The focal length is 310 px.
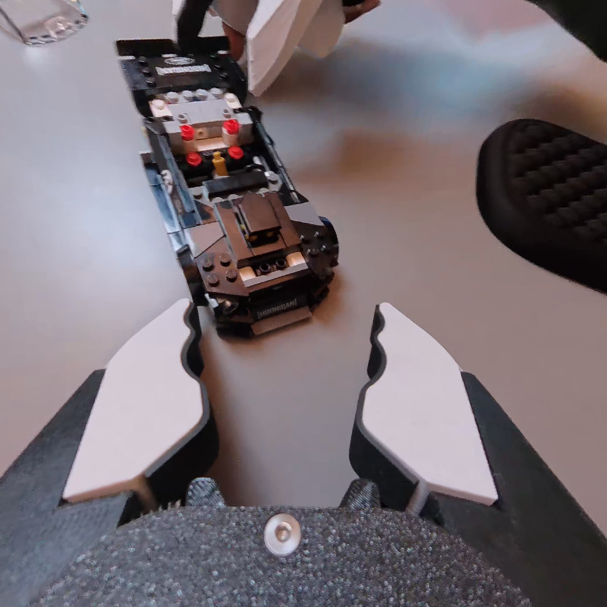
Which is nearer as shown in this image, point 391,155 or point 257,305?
point 257,305

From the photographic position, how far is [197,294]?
13.8 centimetres

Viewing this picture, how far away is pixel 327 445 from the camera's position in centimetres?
13.9

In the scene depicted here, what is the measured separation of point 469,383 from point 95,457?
9.3 centimetres

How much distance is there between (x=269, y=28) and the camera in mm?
153

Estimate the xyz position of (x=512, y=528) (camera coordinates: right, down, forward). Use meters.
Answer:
(0.037, 0.040, 0.053)

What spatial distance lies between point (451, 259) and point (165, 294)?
17.3 centimetres

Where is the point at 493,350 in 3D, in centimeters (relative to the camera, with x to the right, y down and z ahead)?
(10.9, 2.9, 18.2)

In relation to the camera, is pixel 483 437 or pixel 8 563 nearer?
pixel 8 563

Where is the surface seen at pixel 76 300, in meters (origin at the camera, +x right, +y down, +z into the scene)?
(-0.107, 0.000, 0.139)

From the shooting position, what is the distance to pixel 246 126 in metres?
0.172

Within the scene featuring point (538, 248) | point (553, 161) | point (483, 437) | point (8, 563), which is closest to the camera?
point (8, 563)

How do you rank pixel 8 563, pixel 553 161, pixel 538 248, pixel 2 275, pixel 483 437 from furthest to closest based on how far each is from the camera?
pixel 553 161, pixel 538 248, pixel 2 275, pixel 483 437, pixel 8 563

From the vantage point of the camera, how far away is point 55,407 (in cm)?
11.9

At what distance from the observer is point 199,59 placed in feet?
0.608

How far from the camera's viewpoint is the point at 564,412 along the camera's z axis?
0.577ft

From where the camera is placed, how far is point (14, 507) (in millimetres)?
50

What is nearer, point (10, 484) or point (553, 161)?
point (10, 484)

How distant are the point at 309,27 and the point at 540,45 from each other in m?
0.325

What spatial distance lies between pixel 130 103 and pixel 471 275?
0.240 m

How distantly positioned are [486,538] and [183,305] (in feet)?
0.354

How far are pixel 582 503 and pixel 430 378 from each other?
15.0 cm

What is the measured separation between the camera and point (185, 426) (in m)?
0.067
